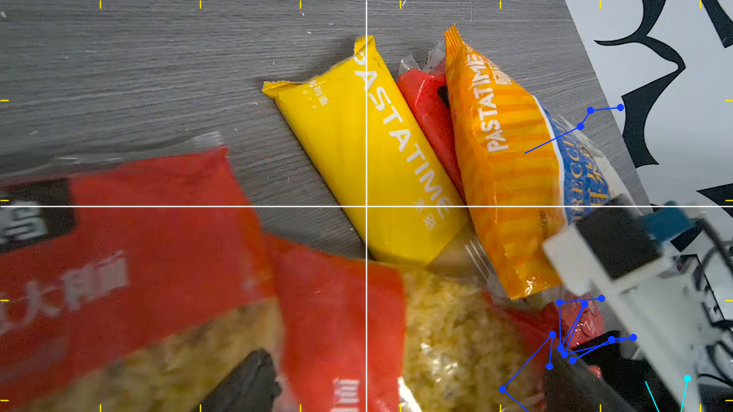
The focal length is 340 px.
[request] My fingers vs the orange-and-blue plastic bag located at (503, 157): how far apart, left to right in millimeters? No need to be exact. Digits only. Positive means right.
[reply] 66
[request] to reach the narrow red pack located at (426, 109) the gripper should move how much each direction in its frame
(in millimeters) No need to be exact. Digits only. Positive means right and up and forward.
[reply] (18, 13, 193)
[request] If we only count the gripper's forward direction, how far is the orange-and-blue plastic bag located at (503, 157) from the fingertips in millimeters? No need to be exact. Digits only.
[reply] 144
